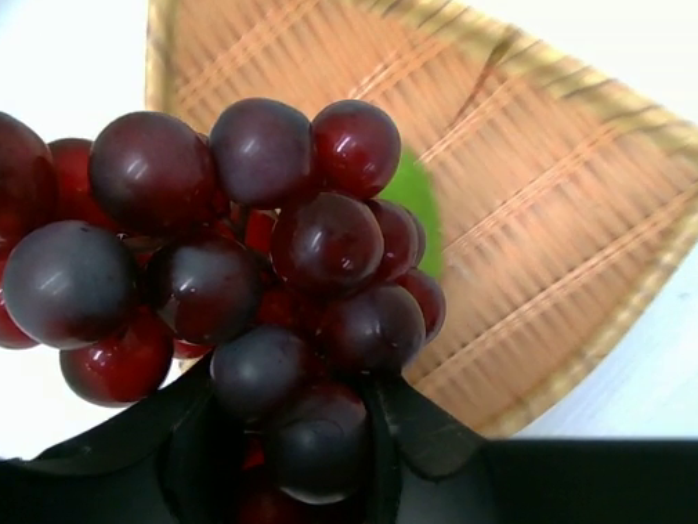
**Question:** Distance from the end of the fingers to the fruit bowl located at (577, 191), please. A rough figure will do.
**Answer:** 140 millimeters

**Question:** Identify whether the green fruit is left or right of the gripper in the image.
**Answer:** right

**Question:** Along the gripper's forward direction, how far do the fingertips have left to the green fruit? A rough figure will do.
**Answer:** 93 millimeters

